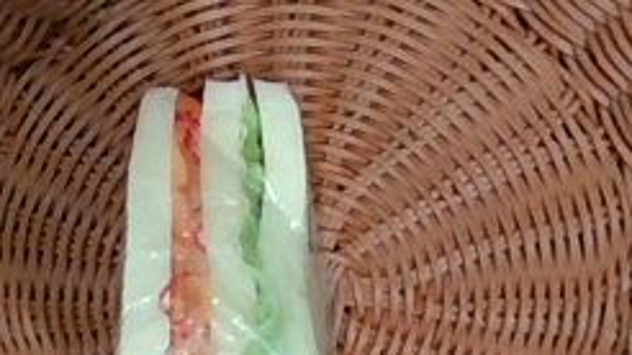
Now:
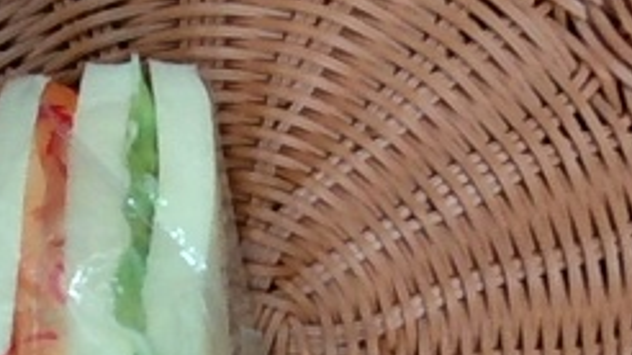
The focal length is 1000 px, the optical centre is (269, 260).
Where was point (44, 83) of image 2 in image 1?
[176, 94]
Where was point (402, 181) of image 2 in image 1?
[434, 171]
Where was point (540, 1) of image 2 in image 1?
[539, 41]
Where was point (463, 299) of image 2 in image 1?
[477, 260]
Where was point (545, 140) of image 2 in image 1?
[540, 143]
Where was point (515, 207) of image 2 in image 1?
[517, 192]
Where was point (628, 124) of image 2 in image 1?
[601, 133]
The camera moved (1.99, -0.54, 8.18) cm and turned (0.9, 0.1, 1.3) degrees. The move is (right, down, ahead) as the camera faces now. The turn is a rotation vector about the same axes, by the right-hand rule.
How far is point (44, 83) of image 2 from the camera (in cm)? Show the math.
Match in image 1: (176, 94)
Lens distortion: small
Corrected for the turn = (176, 94) rotated by (-0.9, -0.1, -1.3) degrees = (171, 112)
Parallax in x = 171 - 44 = 127 px
Pixels from centre = 171 - 269 = -98 px
Depth = (focal length · move right - pixels from centre · move ahead) / parallax = (1000 · 1.99 - (-98) · 8.18) / 127 = (1990 - (-801.64)) / 127 = 2791.64 / 127 = 22.0 cm
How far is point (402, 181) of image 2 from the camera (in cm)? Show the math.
Match in image 1: (434, 171)
Lens distortion: small
Corrected for the turn = (434, 171) rotated by (-0.9, -0.1, -1.3) degrees = (430, 183)
Parallax in x = 430 - 402 = 28 px
Pixels from centre = 430 - 269 = 161 px
Depth = (focal length · move right - pixels from centre · move ahead) / parallax = (1000 · 1.99 - 161 · 8.18) / 28 = (1990 - 1316.98) / 28 = 673.02 / 28 = 24.0 cm
